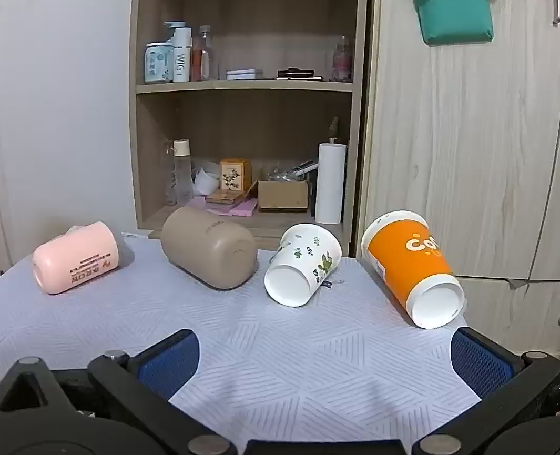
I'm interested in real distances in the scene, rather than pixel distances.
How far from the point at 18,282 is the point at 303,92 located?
31.70 inches

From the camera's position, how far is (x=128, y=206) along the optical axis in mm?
1257

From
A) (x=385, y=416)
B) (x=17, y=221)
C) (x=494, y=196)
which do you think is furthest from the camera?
(x=17, y=221)

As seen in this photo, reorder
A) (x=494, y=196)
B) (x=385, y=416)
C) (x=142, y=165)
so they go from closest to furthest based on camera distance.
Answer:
(x=385, y=416), (x=494, y=196), (x=142, y=165)

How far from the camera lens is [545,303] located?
74.0 cm

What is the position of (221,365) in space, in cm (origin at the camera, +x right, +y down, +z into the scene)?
(-5.2, 11.6, 31.7)

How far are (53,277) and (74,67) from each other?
103.5 centimetres

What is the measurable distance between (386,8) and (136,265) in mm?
577

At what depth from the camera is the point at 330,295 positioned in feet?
1.411

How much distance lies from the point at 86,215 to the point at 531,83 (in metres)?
1.379

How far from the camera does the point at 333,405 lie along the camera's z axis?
0.904 feet

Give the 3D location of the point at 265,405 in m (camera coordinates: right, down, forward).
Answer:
(-0.013, 0.133, 0.274)

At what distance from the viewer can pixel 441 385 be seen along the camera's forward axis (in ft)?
0.951

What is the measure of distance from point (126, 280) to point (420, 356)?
34.2 cm

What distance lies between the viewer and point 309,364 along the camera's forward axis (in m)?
0.322

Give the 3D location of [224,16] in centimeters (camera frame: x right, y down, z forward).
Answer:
(-16.1, -56.9, 94.5)

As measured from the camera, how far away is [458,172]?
2.212 feet

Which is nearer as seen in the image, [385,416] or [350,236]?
[385,416]

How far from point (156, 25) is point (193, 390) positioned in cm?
82.2

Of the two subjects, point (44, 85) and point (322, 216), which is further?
point (44, 85)

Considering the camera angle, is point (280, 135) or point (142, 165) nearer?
point (142, 165)

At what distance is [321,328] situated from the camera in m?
0.371

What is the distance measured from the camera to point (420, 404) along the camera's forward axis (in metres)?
0.271
